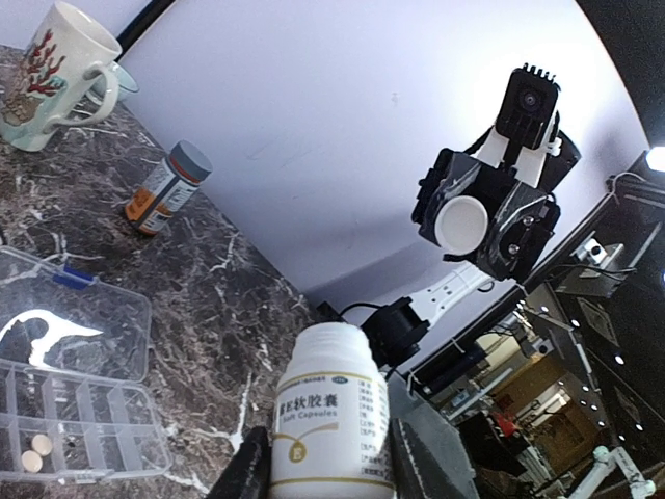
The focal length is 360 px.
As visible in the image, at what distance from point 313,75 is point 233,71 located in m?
0.163

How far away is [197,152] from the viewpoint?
380mm

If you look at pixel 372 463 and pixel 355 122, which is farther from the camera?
pixel 355 122

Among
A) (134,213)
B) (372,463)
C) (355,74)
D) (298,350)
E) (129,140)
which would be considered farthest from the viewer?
(355,74)

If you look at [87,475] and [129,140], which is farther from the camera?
[129,140]

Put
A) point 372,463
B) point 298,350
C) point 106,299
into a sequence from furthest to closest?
point 106,299 → point 298,350 → point 372,463

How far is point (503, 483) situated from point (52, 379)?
12.212 feet

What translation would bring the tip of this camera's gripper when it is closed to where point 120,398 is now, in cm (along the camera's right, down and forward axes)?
(-13.9, 4.5, 10.6)

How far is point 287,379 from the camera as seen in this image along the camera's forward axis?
95 mm

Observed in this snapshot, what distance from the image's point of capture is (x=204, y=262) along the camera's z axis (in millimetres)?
458

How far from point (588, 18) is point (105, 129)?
1.048 meters

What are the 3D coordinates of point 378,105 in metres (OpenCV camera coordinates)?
(0.108, -0.285, 0.657)

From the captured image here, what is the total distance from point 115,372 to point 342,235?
21.90 inches

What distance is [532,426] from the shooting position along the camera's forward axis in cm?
335.4

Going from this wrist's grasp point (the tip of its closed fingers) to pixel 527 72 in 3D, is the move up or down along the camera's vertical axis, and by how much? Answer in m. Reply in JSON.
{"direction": "up", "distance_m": 0.168}

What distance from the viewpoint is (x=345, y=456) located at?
7.2 cm

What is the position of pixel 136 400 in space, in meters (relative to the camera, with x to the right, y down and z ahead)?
(-0.129, 0.103, 0.208)

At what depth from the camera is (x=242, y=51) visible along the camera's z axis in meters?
0.630

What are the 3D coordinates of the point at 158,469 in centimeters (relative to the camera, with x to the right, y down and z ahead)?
(-11.0, 14.6, 19.0)

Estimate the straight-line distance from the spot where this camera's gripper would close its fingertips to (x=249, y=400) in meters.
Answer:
0.267

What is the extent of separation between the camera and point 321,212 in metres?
0.717

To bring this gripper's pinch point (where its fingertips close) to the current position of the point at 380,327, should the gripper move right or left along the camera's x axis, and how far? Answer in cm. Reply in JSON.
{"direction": "right", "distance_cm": 8.1}

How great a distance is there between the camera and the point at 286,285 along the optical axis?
65.1 cm

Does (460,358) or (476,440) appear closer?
(460,358)

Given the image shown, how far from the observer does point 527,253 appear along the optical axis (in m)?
0.222

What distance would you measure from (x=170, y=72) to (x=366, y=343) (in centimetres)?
74.8

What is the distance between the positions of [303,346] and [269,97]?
0.652 m
